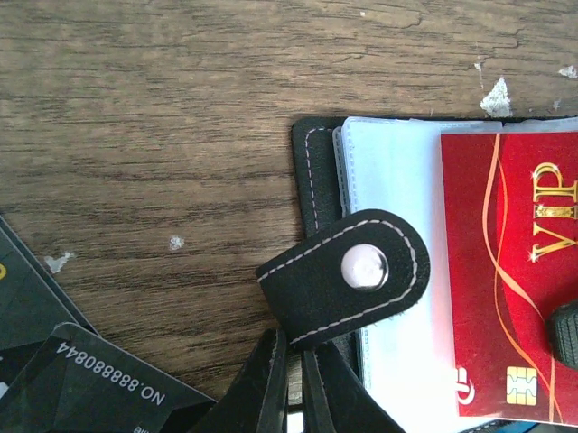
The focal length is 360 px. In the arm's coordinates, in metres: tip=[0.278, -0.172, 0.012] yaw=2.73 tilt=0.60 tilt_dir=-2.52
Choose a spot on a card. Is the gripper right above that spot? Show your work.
Card: pixel (81, 383)
Spot straight below the gripper: (292, 346)
Offset right in the image: about -0.051 m
Offset up in the image: about -0.004 m
Image right, in the arm's axes = (cos(yaw), sin(yaw)) = (cos(2.73), sin(2.73)) = (-0.916, 0.400)
Image up, in the arm's axes = (-sin(yaw), cos(yaw)) = (-0.400, -0.916)
Move = offset right * image right + offset up * image up = -0.051 * (-0.916, 0.400) + (-0.004) * (-0.400, -0.916) = (0.048, -0.017) m
Goal = tip + move = (0.278, -0.172) + (0.048, -0.017) = (0.326, -0.189) m
Distance to move = sqrt(0.048^2 + (-0.017)^2) = 0.051 m
Lined up (within 0.02 m)? 0.051 >= 0.02, so no
